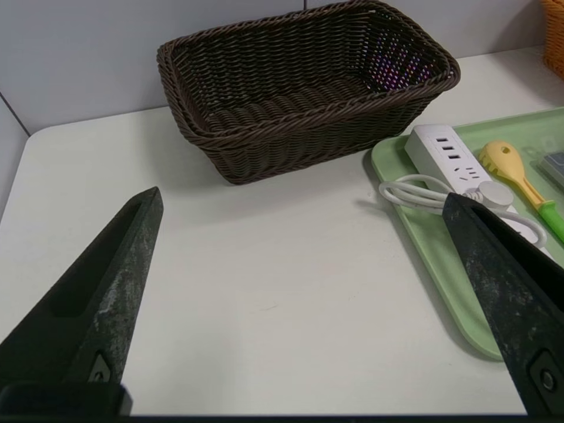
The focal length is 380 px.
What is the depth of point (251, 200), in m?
0.420
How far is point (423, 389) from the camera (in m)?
0.288
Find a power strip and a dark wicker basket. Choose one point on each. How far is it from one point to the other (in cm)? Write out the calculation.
Power strip: at (444, 160), depth: about 39.1 cm
Dark wicker basket: at (303, 84), depth: about 52.4 cm
Gap across the image: about 18.4 cm
Depth gap = 52.4 - 39.1 = 13.3 cm
Distance = sqrt(gap across the image^2 + depth gap^2) = sqrt(18.4^2 + 13.3^2) = 22.7 cm
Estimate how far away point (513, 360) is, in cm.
8.7
